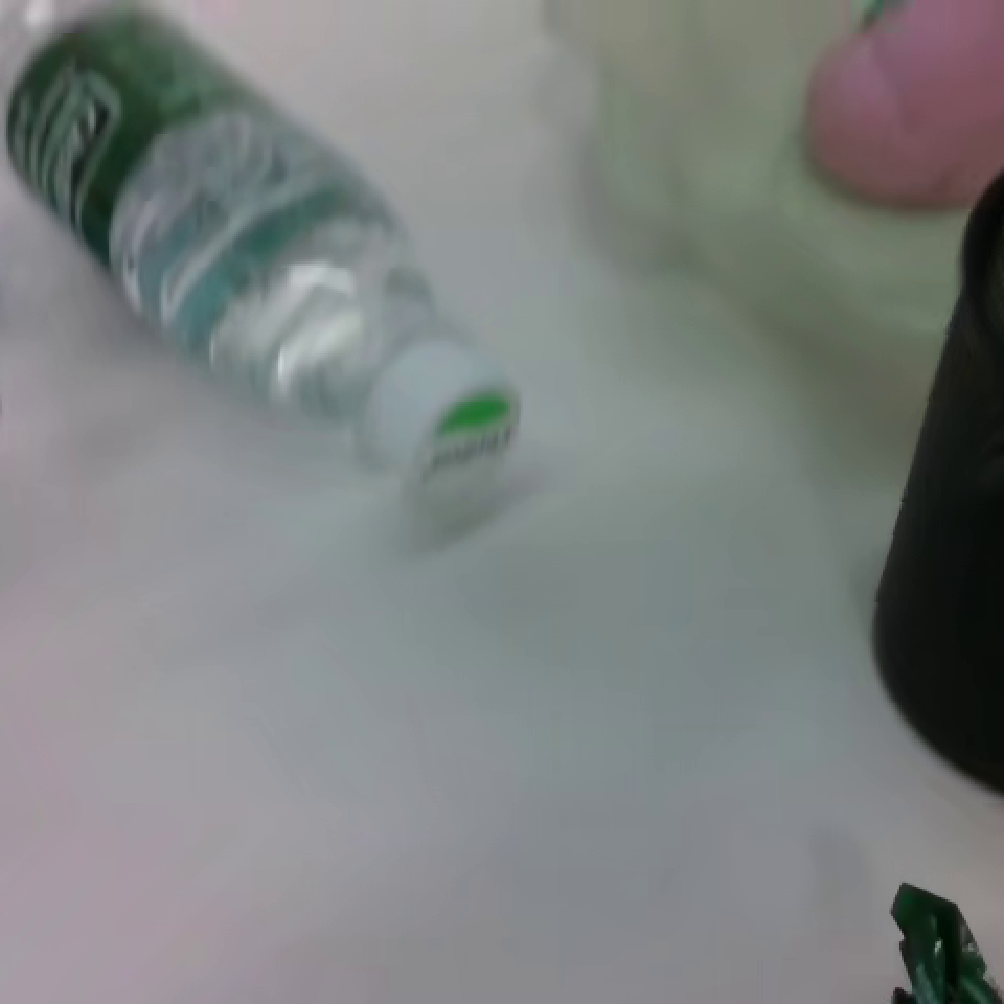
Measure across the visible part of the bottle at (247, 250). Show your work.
True size ≈ 5.9 cm
Edges: (174, 343), (330, 146)
Size in the image = √((330 − 174)² + (343 − 146)²) = 251 px
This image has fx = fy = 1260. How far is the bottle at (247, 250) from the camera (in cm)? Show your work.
Distance = focal length × true size / size in the image = 1260 × 5.9 / 251 = 29.6 cm
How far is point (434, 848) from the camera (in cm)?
25.1
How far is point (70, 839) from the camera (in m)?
0.252
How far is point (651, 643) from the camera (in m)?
0.282
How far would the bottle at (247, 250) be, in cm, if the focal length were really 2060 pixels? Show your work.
Distance = focal length × true size / size in the image = 2060 × 5.9 / 251 = 48.4 cm
